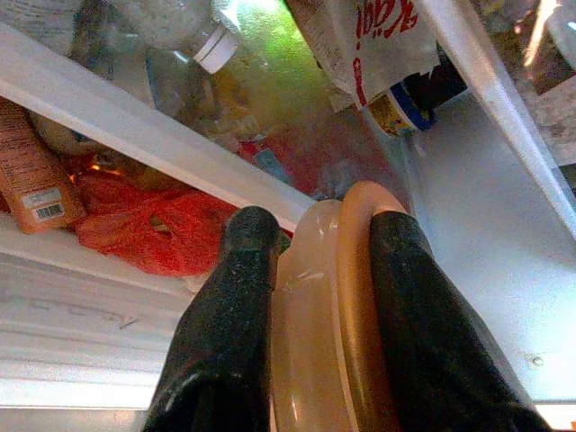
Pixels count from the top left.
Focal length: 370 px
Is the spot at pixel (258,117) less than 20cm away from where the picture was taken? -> Nope
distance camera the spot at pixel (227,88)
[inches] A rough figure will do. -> 13
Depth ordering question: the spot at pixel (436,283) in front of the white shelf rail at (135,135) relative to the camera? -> Yep
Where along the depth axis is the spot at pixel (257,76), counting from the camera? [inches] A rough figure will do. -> 14
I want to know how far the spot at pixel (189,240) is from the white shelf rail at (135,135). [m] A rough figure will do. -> 0.16
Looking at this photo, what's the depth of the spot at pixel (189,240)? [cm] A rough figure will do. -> 34
